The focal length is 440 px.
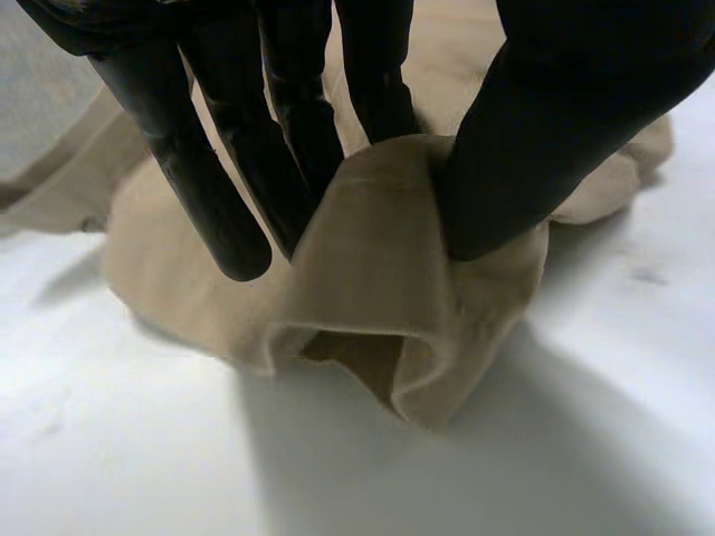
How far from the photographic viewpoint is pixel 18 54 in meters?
0.59

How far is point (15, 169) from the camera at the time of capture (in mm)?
634

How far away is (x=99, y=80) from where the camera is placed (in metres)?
0.63

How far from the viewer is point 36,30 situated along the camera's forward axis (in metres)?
0.58

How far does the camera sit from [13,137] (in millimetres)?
621
